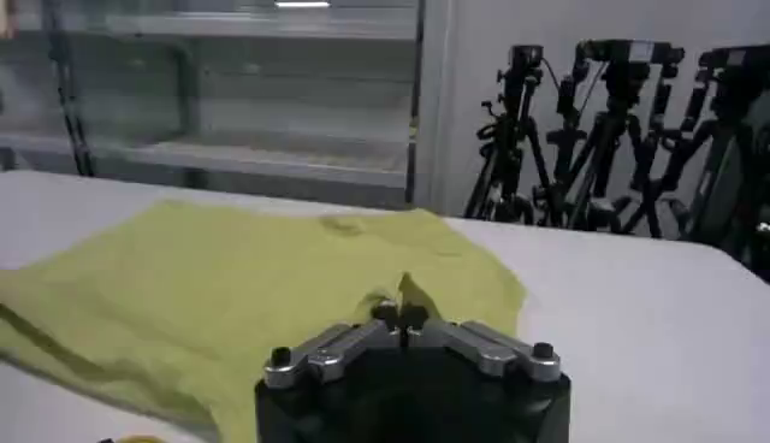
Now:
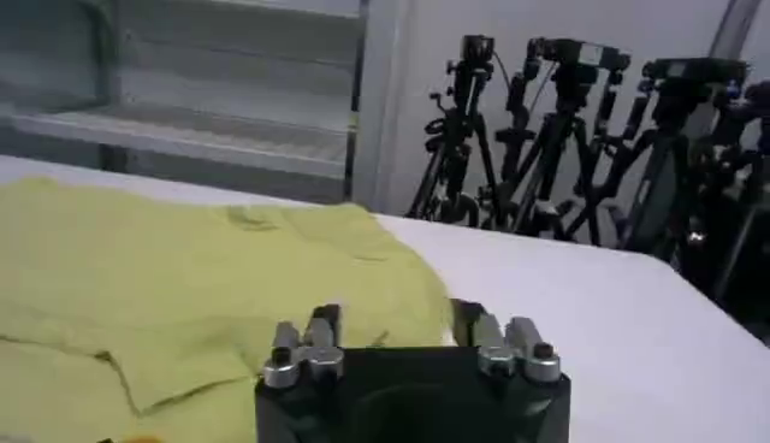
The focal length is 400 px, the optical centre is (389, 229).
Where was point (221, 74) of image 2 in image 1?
[286, 97]
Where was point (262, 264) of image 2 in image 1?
[359, 262]
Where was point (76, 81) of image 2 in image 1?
[166, 114]
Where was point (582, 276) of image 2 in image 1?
[639, 265]
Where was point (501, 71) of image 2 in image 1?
[550, 76]
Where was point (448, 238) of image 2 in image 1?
[513, 237]
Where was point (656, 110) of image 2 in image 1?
[715, 100]
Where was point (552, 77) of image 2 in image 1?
[602, 77]
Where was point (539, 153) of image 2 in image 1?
[592, 151]
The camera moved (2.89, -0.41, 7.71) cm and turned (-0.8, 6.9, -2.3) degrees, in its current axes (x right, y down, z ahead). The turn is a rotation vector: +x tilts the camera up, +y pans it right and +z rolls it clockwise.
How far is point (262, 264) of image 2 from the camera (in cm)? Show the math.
Match in image 1: (359, 262)
Lens distortion: small
Corrected for the turn = (359, 262) rotated by (0.8, -6.9, 2.3) degrees = (309, 255)
Shift in x = 309 - 262 = 47 px
Pixels from centre = 309 - 389 = -80 px
Depth = (focal length * move right - pixels from centre * move ahead) / shift = (400 * 2.89 - (-80) * 7.71) / 47 = (1156 - (-616.8)) / 47 = 1772.8 / 47 = 37.7 cm
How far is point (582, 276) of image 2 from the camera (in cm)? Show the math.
Match in image 1: (639, 265)
Lens distortion: small
Corrected for the turn = (639, 265) rotated by (0.8, -6.9, 2.3) degrees = (575, 266)
Shift in y = 266 - 276 = -10 px
Pixels from centre = 266 - 229 = 37 px
Depth = (focal length * move down - pixels from centre * move ahead) / shift = (400 * (-0.41) - 37 * 7.71) / (-10) = (-164 - 285.27) / (-10) = -449.27 / (-10) = 44.9 cm
